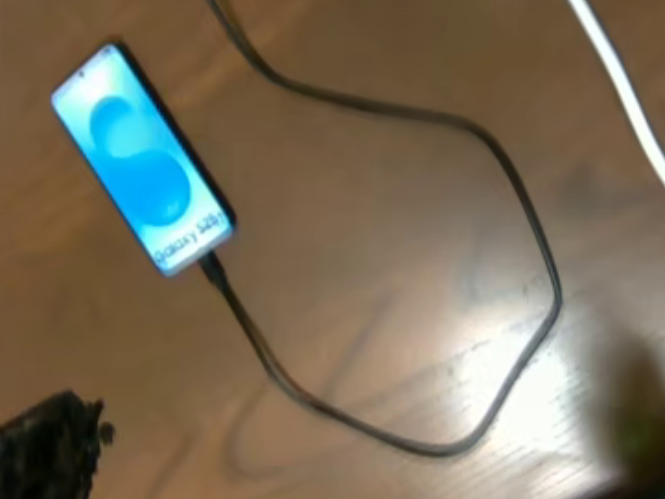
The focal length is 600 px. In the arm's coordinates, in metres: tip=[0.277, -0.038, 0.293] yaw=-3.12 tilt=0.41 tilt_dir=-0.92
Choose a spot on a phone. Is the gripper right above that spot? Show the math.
Phone: pixel (118, 122)
Where the gripper would land: (485, 214)
Gap right in the picture ≈ -0.254 m
Gap up in the picture ≈ 0.059 m
Picture right, in the arm's axes = (cos(yaw), sin(yaw)) = (cos(-3.12), sin(-3.12)) = (-1.000, -0.022)
Picture up, in the arm's axes = (-sin(yaw), cos(yaw)) = (0.022, -1.000)
Move = gap right · picture right + gap up · picture up = -0.254 · (-1.000, -0.022) + 0.059 · (0.022, -1.000) = (0.255, -0.053) m
Goal = tip + move = (0.277, -0.038) + (0.255, -0.053) = (0.532, -0.091) m
Distance to move = √(0.255² + (-0.053)²) = 0.260 m
Lined up (within 0.02 m)? 0.260 ≥ 0.02, so no
